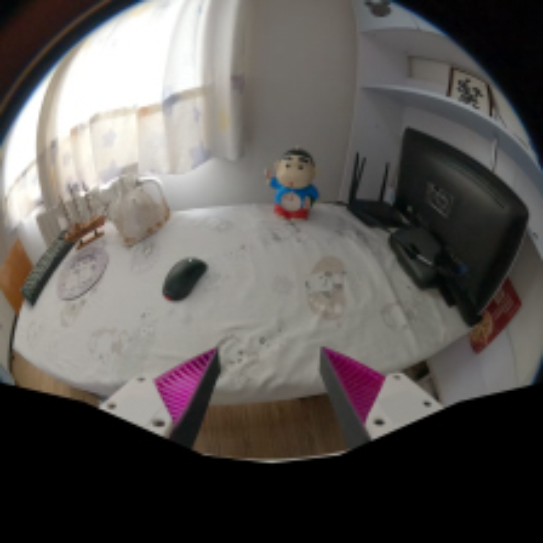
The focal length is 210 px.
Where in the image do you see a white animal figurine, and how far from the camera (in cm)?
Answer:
Not visible.
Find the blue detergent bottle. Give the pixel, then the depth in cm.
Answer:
No blue detergent bottle visible.
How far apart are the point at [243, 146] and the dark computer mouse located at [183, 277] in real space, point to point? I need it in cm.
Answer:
Roughly 62.7 centimetres.
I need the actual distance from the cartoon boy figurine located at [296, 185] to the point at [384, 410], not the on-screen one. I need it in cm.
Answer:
Roughly 58.0 centimetres.
